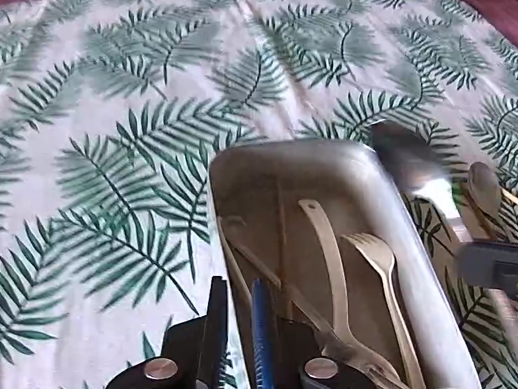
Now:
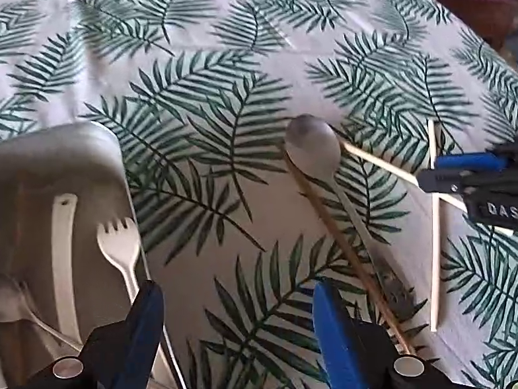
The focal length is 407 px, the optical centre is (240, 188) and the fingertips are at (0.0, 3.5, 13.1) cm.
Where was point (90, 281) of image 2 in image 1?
[348, 279]
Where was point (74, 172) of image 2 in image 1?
[319, 182]
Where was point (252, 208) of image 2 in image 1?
[449, 231]
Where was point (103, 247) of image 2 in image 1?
[364, 252]
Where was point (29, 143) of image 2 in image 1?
[294, 149]
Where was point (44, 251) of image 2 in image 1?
[307, 251]
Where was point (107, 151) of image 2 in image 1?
[361, 169]
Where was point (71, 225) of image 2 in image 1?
[331, 229]
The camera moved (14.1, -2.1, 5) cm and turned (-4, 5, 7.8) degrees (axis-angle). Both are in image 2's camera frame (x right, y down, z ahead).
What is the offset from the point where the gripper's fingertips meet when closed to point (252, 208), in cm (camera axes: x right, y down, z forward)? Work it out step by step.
In image 1: (449, 231)
Lens distortion: too large to triangulate
Depth: about 27.2 cm
Right of the camera = (x - centre x) * depth / focal length = (252 - 240) * 27.2 / 407 = 0.8 cm
Down from the camera = (y - centre y) * depth / focal length = (208 - 188) * 27.2 / 407 = 1.3 cm
Offset = (right, down, depth) - fingertips = (0.8, 1.3, 27.2) - (0.0, 3.5, 13.1) = (0.8, -2.2, 14.1) cm
Is that point where the fingertips would close? no
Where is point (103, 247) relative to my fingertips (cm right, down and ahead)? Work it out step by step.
In image 1: (364, 252)
Lens distortion: small
Without the rotation = (364, 252) rotated by (4, -5, -7.8) degrees = (331, 208)
Parallax in x = 331 - 103 = 228 px
Pixels from centre = 331 - 240 = 91 px
Depth = (focal length * move right - pixels from centre * move ahead) / parallax = (407 * 14.1 - 91 * 5) / 228 = (5738.7 - 455) / 228 = 5283.7 / 228 = 23.2 cm
Right of the camera: about -8.2 cm
Down from the camera: about 3.5 cm
Offset = (right, down, depth) - fingertips = (-8.2, 3.5, 23.2) - (0.0, 3.5, 13.1) = (-8.2, 0.0, 10.1) cm
Is that point where the fingertips would close? no
